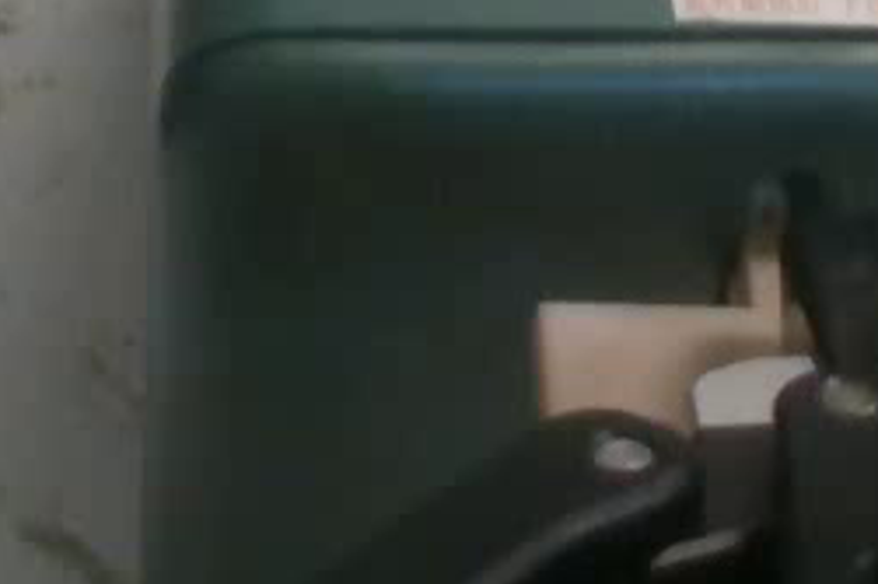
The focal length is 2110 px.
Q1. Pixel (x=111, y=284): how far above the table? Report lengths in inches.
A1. It's 0.0 inches up.

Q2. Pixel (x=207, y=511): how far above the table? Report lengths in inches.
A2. Its height is 2.7 inches.

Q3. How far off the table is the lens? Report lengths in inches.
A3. The camera is at 12.2 inches.

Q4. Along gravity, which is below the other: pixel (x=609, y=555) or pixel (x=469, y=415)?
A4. Pixel (x=469, y=415) is lower.

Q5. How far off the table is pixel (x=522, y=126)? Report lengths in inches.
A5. It's 5.8 inches up.

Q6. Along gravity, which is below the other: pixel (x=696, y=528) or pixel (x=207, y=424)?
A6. Pixel (x=207, y=424) is lower.

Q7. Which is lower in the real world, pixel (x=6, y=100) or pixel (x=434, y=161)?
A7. It's pixel (x=6, y=100).

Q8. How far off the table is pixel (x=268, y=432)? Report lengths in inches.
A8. Its height is 3.6 inches.

